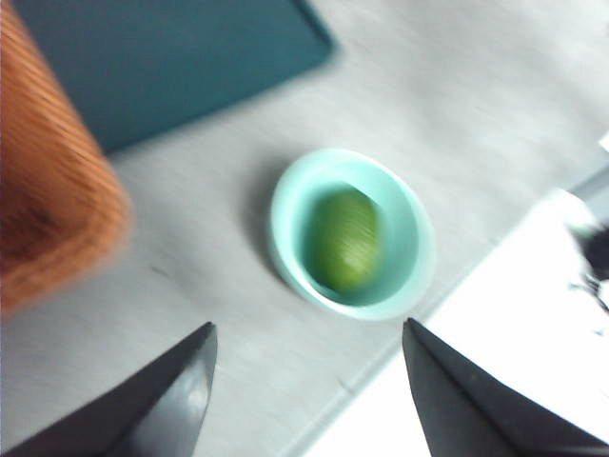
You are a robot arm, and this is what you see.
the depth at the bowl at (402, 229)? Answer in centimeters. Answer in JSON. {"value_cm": 33.8}
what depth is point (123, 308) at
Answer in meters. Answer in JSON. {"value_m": 0.273}
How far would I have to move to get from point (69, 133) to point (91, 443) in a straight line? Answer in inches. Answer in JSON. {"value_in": 8.1}
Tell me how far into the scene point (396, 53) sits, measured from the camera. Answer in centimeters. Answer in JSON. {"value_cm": 46.3}
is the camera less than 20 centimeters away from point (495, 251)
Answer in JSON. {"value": false}
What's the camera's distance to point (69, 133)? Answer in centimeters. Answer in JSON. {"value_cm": 23.2}
